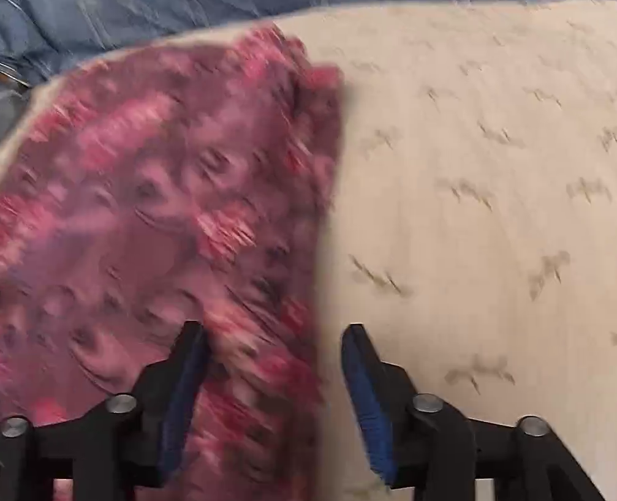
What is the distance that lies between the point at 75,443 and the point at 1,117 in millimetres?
487

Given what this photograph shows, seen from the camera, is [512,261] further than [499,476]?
Yes

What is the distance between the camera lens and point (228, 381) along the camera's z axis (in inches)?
4.19

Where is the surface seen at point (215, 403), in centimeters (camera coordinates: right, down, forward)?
(-2.7, 4.7, 10.5)

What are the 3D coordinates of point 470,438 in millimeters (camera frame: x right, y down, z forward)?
(34, 39, 66)

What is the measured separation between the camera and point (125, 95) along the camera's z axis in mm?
185

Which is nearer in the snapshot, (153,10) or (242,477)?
(242,477)

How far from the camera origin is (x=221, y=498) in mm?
93

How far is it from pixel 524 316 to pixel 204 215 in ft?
0.41

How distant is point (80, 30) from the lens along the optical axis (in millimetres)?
374

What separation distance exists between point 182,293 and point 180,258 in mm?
12

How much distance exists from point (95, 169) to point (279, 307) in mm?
111

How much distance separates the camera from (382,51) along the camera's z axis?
240 mm

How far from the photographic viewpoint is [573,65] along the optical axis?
0.19 m

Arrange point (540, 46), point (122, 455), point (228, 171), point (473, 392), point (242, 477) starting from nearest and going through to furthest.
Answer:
1. point (122, 455)
2. point (242, 477)
3. point (473, 392)
4. point (228, 171)
5. point (540, 46)

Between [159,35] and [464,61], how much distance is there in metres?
0.35

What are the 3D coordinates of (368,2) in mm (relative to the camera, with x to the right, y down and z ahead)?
(69, -255, 328)

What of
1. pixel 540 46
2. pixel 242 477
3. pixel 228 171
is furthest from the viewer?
pixel 540 46

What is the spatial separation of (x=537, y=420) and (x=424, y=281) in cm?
7.8

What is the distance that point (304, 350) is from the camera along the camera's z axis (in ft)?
0.41

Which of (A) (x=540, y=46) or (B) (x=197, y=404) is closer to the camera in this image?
(B) (x=197, y=404)

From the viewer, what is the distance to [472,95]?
0.19m

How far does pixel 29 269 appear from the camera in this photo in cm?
13.8
